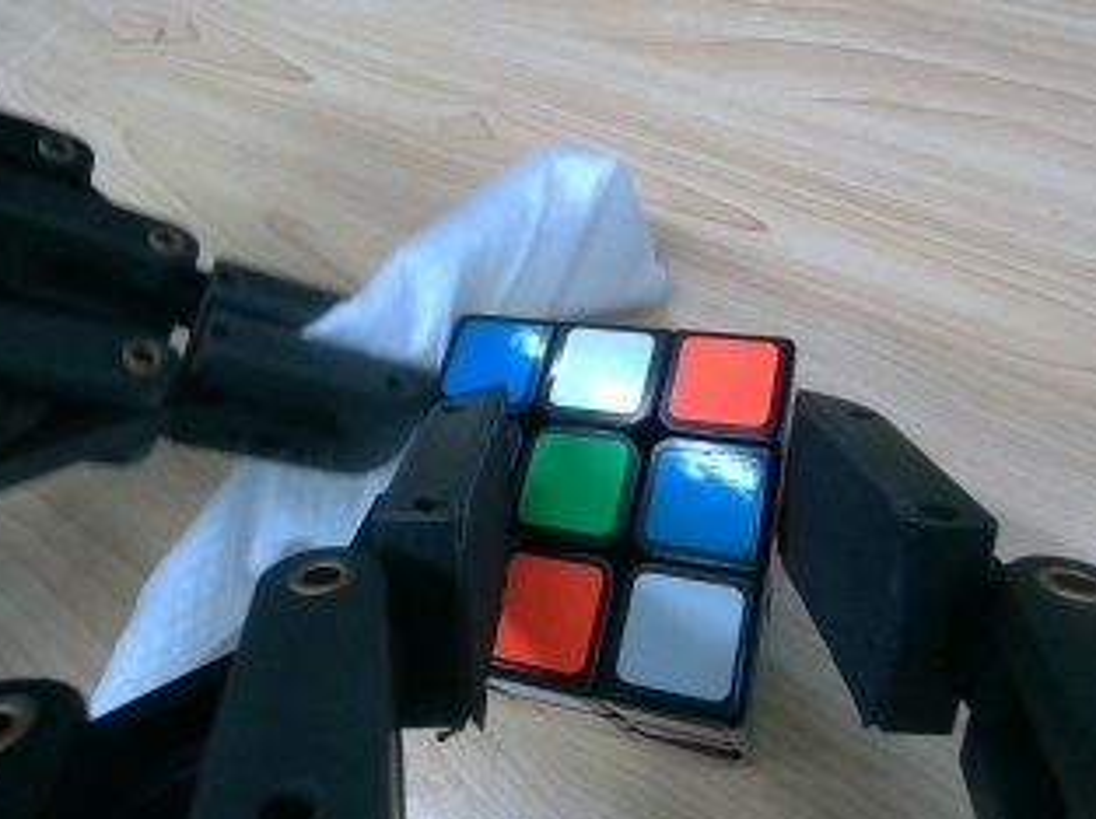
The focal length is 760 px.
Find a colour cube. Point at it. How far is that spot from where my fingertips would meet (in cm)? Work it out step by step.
Where the fingertips would meet: at (632, 478), depth ≈ 11.2 cm
Colour cube: at (642, 407), depth ≈ 9.5 cm
Ahead = object depth - fingertip depth = 9.5 - 11.2 = -1.7 cm
Right of the fingertips ≈ 0.0 cm
Down from the fingertips ≈ -1.0 cm
Straight-line distance = √(ahead² + right² + down²) = √((-1.7)² + 0.0² + (-1.0)²) = 2.0 cm
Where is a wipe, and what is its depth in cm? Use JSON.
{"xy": [540, 253], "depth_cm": 14.4}
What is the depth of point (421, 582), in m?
0.07
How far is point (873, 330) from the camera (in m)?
0.17
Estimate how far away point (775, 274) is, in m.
0.18
